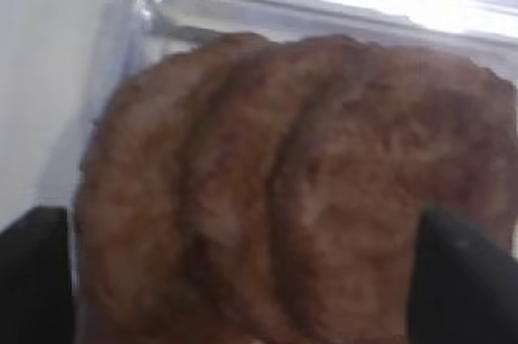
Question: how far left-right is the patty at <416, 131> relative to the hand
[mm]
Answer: Right by 48 mm.

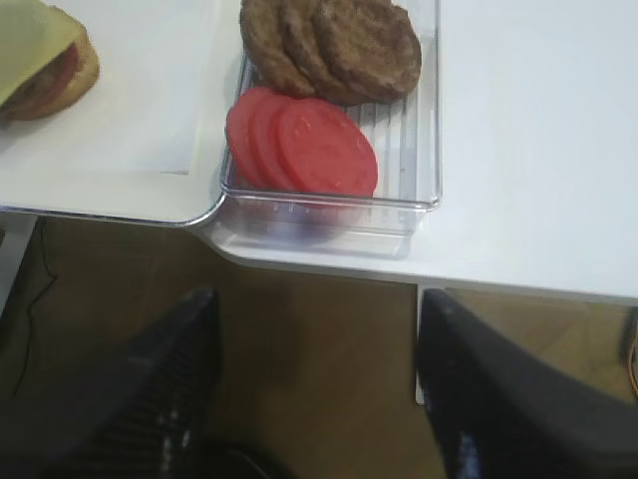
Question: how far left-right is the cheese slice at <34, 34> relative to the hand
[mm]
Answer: Left by 197 mm.

